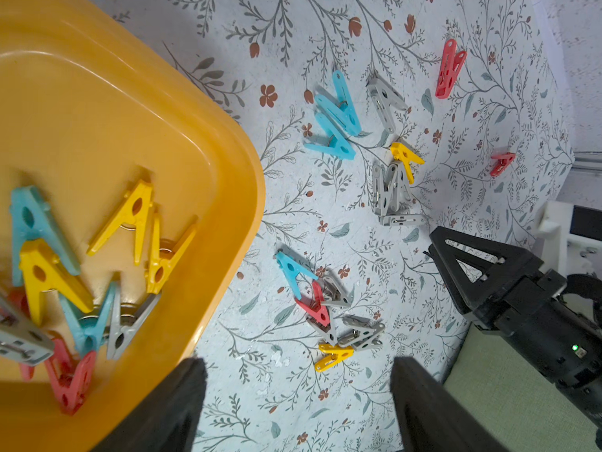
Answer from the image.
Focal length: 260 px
Operator: Were the yellow peg located at 46,276 dragged directly away from the gripper, would it drift right or left in this view?
(A) left
(B) right
Robot: A
Operator: Which way should I push the teal clothespin located at 290,267 to get it farther from the yellow peg located at 46,276: left or right, from the camera's view?
(A) right
(B) left
Robot: A
